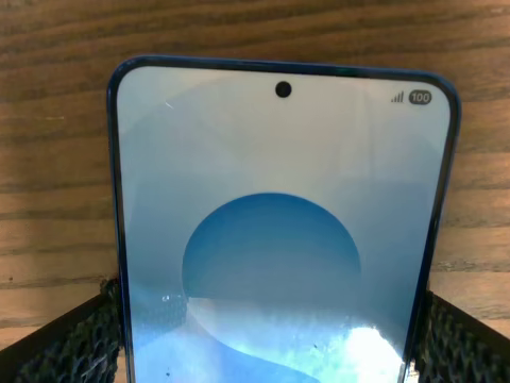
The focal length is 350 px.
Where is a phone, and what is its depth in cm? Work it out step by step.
Position in the image: (283, 159)
Opposite edges: (116, 218), (436, 224)
Size in the image = √((436 − 116)² + (224 − 218)²) = 320 px
Actual size ≈ 7.7 cm
Depth = focal length × actual size / size in the image = 350 × 7.7 / 320 = 8.4 cm
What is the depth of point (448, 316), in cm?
8.1
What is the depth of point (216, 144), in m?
0.08
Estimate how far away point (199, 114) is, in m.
0.08
